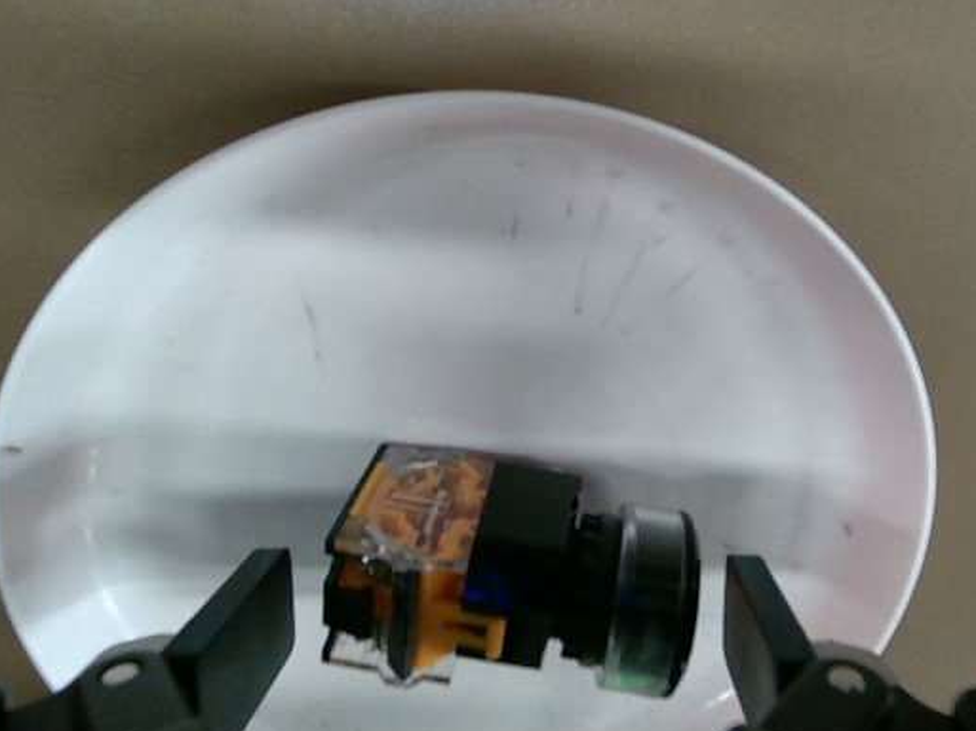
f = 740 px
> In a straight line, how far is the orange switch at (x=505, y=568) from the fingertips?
Approximately 37mm
